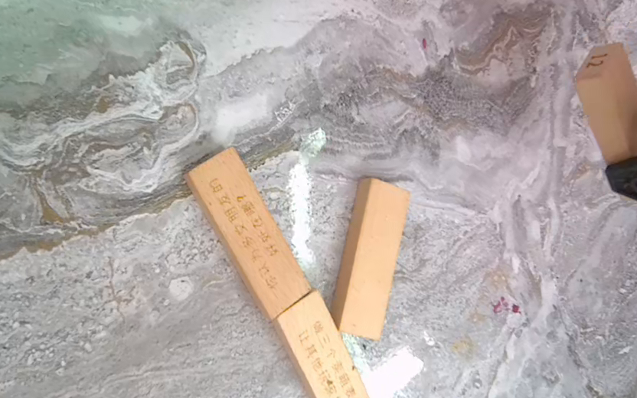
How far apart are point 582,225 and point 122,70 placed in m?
0.293

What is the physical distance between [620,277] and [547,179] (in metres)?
0.091

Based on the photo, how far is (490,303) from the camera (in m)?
0.308

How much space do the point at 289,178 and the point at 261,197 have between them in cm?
2.6

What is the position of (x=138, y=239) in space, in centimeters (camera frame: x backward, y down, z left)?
(-23.3, 1.7, 8.1)

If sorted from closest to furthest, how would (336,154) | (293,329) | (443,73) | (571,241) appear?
1. (293,329)
2. (336,154)
3. (443,73)
4. (571,241)

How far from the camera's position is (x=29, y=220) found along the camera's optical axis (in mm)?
216

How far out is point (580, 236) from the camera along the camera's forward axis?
1.114 ft

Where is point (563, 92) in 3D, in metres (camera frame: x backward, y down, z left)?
(-0.340, -0.066, -0.163)

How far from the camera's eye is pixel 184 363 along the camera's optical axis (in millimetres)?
237

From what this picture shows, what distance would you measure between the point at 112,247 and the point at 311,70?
0.418ft

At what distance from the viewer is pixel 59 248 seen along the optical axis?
8.67 inches

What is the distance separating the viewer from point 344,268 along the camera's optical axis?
0.264 metres

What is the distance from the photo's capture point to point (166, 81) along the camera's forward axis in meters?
0.241

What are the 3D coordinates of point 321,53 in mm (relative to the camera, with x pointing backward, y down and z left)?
(-273, -71, -2)

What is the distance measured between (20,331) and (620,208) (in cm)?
36.6

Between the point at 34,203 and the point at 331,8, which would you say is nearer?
the point at 34,203

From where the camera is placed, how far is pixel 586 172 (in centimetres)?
34.4

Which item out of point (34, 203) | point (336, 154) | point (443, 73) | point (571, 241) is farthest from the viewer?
point (571, 241)

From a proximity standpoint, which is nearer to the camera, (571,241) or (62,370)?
(62,370)

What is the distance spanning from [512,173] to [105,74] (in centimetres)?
23.6

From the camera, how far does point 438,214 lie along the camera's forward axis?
0.975 ft

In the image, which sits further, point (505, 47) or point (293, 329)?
point (505, 47)
